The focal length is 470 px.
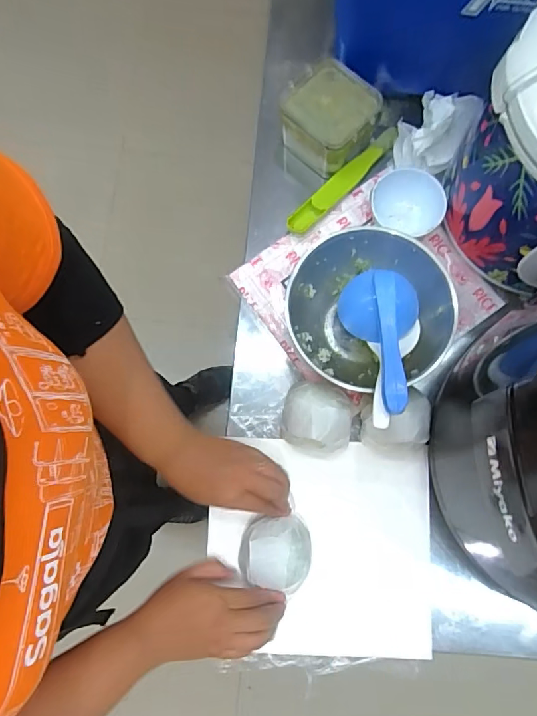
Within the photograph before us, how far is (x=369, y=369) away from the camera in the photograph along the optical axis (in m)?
0.58

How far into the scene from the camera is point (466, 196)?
0.56 meters

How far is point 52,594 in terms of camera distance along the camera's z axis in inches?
11.37

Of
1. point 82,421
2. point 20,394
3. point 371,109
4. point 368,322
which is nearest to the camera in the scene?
point 20,394

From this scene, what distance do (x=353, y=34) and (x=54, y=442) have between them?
0.63 meters

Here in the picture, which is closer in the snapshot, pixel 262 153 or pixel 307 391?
pixel 307 391

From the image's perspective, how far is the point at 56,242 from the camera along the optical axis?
1.231 ft

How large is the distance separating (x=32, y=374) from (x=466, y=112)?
666 millimetres

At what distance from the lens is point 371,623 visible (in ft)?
1.73

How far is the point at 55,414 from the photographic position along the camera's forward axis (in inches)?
11.50

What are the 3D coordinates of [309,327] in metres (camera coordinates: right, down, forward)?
(0.054, -0.035, 0.599)

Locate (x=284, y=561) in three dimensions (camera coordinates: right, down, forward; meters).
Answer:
(0.019, 0.226, 0.491)

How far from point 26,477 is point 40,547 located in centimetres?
4.8

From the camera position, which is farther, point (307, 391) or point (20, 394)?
point (307, 391)

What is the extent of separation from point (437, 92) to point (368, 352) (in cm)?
37.5

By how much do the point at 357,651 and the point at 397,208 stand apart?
0.56 meters

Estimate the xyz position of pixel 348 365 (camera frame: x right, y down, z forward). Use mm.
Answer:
(103, 14, 587)

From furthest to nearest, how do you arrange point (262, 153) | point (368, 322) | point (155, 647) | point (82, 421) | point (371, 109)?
point (262, 153)
point (371, 109)
point (368, 322)
point (155, 647)
point (82, 421)

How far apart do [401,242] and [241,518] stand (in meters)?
0.38

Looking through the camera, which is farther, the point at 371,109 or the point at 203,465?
the point at 371,109

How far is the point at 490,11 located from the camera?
56.3 centimetres

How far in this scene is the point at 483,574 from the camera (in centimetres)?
50.5

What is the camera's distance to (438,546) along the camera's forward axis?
540mm
